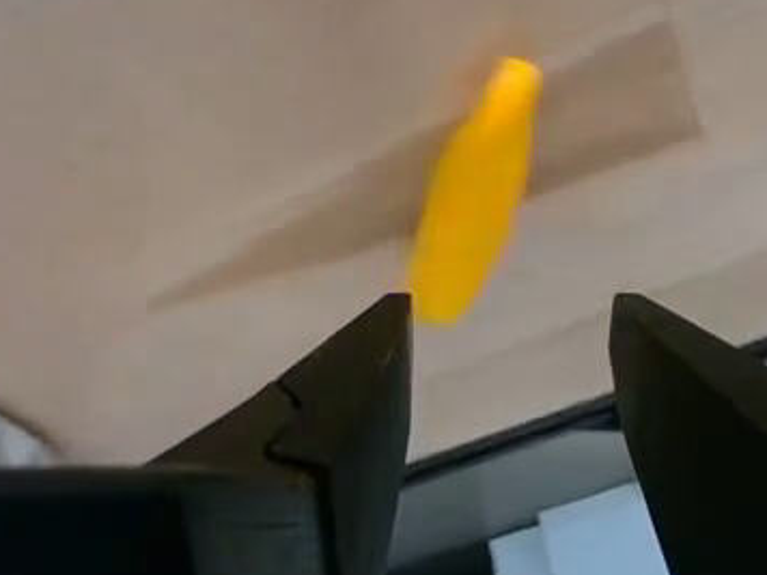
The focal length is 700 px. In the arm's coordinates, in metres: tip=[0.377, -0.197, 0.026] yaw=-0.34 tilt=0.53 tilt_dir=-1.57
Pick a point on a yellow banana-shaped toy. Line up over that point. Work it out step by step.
Yellow banana-shaped toy: pixel (477, 197)
Where the gripper would land: (489, 209)
Error right in the image ≈ -0.002 m
Error up in the image ≈ 0.002 m
Image right, in the arm's axes = (cos(yaw), sin(yaw)) = (cos(-0.34), sin(-0.34)) = (0.943, -0.333)
Image up, in the arm's axes = (-sin(yaw), cos(yaw)) = (0.333, 0.943)
Move = error right × image right + error up × image up = -0.002 × (0.943, -0.333) + 0.002 × (0.333, 0.943) = (-0.001, 0.003) m
Goal = tip + move = (0.377, -0.197) + (-0.001, 0.003) = (0.376, -0.194) m
Distance to move = √((-0.001)² + 0.003²) = 0.003 m
Lined up before moving (within 0.02 m)? 0.003 < 0.02, so yes
